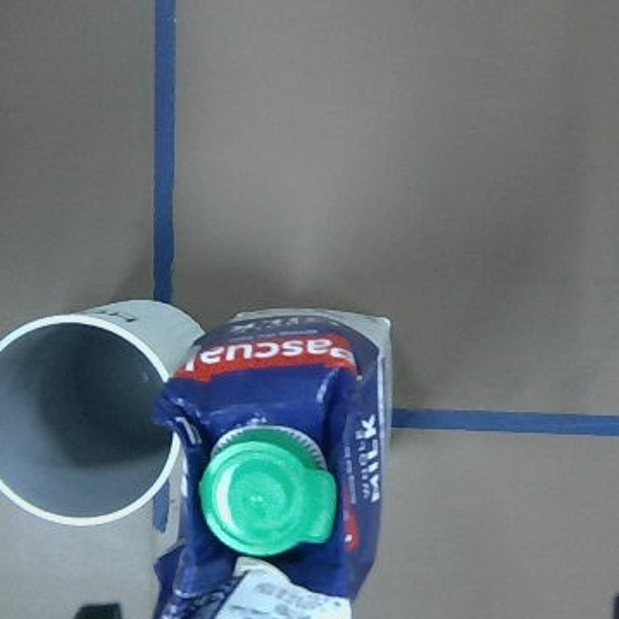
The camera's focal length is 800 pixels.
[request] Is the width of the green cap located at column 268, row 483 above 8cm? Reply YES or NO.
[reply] NO
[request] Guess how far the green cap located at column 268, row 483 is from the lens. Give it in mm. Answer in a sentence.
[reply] The distance from the camera to the green cap located at column 268, row 483 is 195mm.
